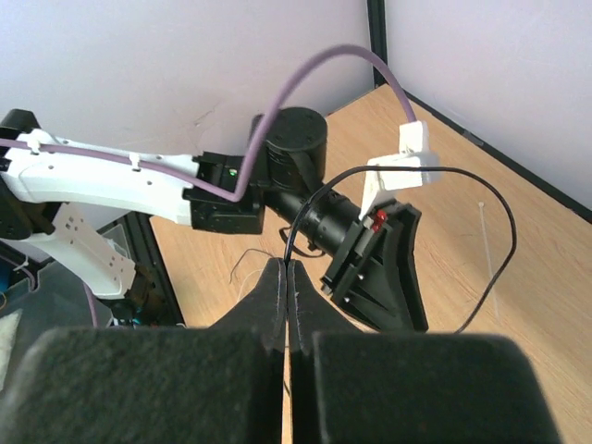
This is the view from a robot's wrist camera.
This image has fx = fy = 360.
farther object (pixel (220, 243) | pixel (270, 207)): pixel (220, 243)
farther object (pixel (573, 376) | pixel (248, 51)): pixel (248, 51)
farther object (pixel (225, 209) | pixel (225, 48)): pixel (225, 48)
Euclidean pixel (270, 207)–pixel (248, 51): 55.0cm
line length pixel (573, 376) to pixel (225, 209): 52.6cm
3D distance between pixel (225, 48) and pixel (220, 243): 41.6cm
